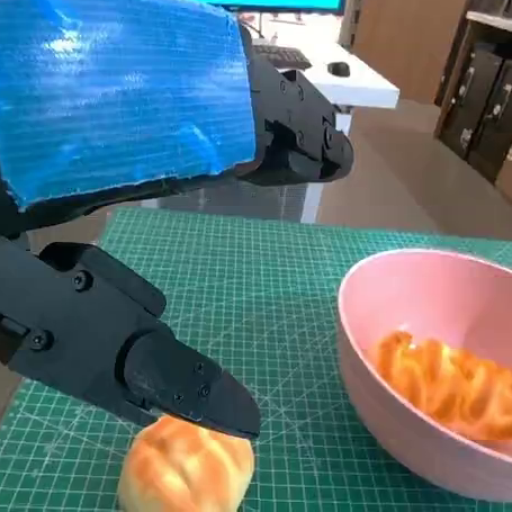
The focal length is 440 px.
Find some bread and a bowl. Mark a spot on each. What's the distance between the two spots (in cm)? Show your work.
Bread: at (188, 467), depth ≈ 21.3 cm
Bowl: at (456, 298), depth ≈ 36.6 cm
Offset across the image ≈ 20.8 cm
Depth offset = 36.6 - 21.3 = 15.3 cm
Total distance = √(offset across the image² + depth offset²) = √(20.8² + 15.3²) = 25.8 cm
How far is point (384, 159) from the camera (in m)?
2.654
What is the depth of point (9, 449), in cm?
27.6
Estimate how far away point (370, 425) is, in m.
0.264
